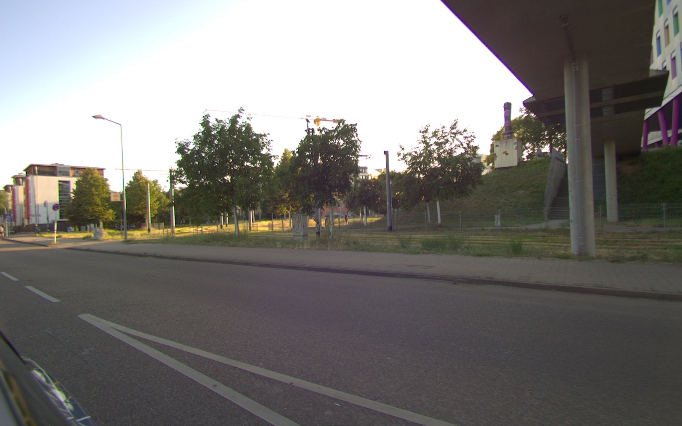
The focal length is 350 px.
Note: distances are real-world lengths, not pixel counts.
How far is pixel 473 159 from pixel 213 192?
19.4 m

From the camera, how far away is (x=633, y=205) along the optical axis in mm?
26837

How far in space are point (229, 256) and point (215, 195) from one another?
24.8ft

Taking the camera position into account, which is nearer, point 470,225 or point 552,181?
point 470,225

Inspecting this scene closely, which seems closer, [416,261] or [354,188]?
[416,261]

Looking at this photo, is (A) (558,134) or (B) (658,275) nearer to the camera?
(B) (658,275)

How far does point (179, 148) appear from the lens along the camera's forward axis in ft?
64.5

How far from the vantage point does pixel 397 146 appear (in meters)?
30.3

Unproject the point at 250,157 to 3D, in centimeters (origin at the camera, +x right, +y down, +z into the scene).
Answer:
(-534, -331, 2213)

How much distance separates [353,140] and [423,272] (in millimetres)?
9228

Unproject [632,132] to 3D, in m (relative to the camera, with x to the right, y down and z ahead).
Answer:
(18.86, -4.87, 22.53)

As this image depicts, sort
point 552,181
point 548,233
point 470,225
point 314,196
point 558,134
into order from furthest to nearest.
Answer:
point 558,134 → point 552,181 → point 470,225 → point 548,233 → point 314,196

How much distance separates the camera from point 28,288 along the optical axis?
28.2 ft

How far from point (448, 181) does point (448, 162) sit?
146cm

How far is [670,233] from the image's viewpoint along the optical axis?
17.2 m

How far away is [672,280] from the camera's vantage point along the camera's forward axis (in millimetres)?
7111

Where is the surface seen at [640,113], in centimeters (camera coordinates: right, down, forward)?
(1509, -474, 1753)

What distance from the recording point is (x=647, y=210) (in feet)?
84.1

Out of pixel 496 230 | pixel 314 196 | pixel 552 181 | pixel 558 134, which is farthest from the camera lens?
pixel 558 134

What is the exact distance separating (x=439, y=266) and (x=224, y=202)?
54.9 ft

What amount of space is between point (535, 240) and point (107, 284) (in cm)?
1815

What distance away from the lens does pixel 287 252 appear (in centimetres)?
1487

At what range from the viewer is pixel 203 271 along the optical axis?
36.9ft
